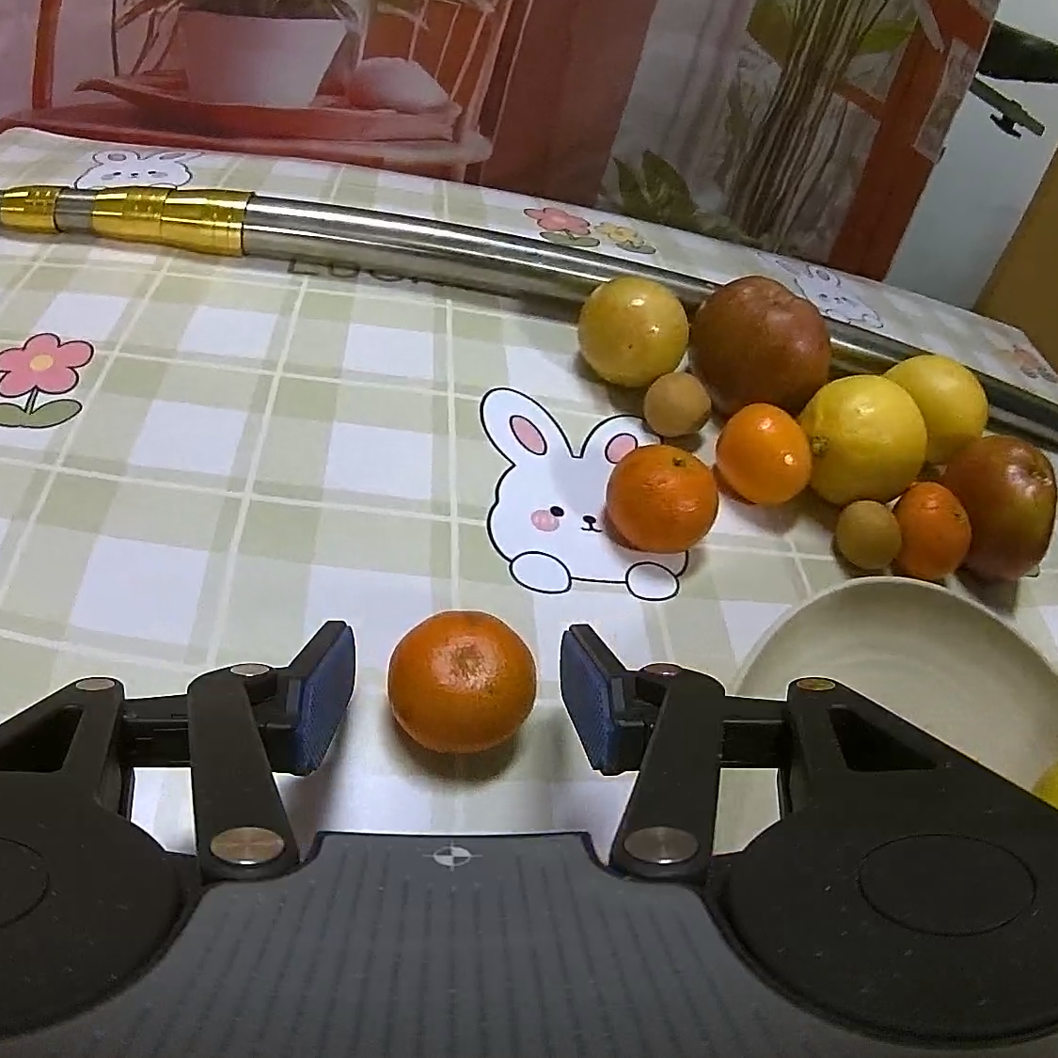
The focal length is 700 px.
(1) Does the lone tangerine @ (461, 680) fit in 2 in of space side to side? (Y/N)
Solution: Y
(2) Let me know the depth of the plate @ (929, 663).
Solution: 7.5 in, roughly.
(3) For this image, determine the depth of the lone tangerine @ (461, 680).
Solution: Maybe 5.8 in.
